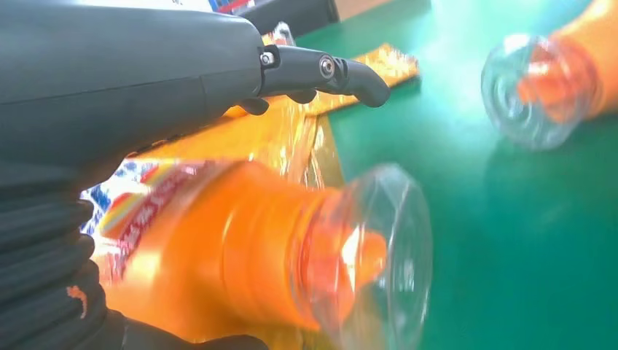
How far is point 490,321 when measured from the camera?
0.123 m

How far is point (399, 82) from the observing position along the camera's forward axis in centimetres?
31.3

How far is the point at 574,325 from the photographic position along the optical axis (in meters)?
0.112
